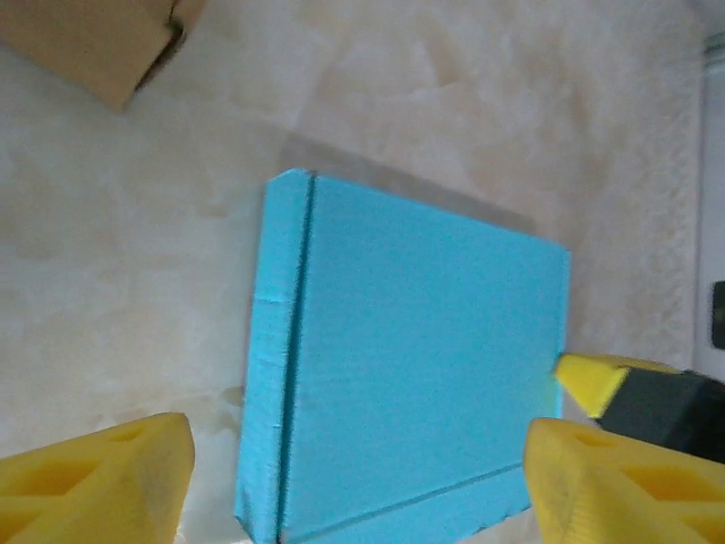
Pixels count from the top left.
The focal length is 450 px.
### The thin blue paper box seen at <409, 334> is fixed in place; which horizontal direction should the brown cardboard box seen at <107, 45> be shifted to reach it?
Right

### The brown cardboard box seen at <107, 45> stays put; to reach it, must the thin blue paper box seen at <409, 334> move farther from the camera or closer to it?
Closer

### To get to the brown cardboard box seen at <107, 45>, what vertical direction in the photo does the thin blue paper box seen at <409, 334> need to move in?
Up

